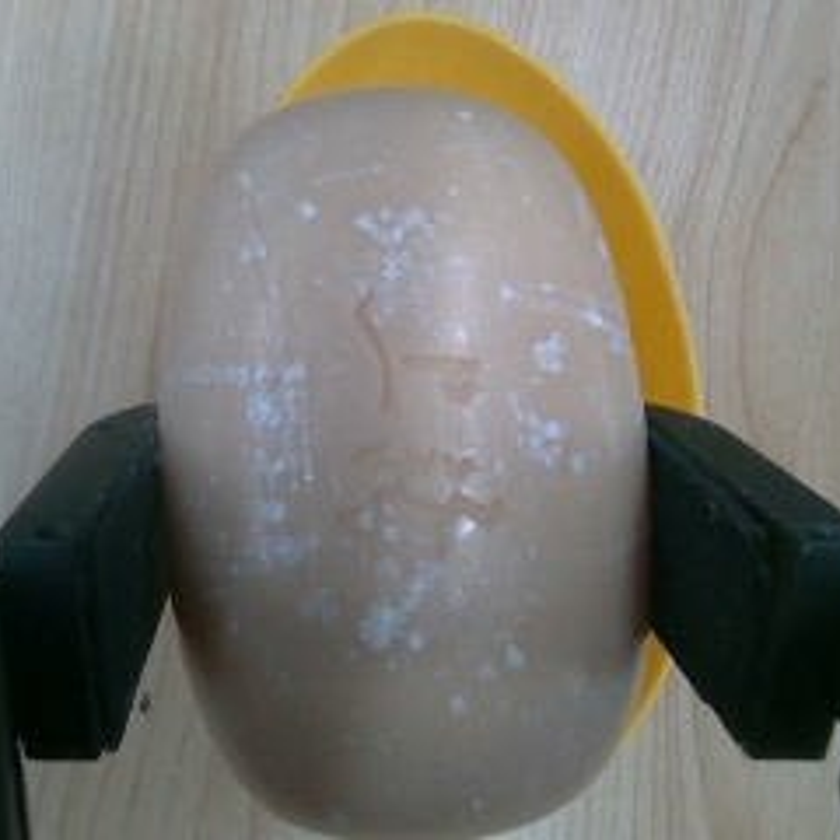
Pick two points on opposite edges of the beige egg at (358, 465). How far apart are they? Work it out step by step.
Real size: about 5.2 cm
Opposite edges: (166, 476), (642, 451)
Apparent size = sqrt((642 - 166)^2 + (476 - 451)^2) = 477 px
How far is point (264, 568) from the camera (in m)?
0.075
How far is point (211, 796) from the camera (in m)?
0.167
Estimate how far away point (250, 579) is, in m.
0.076
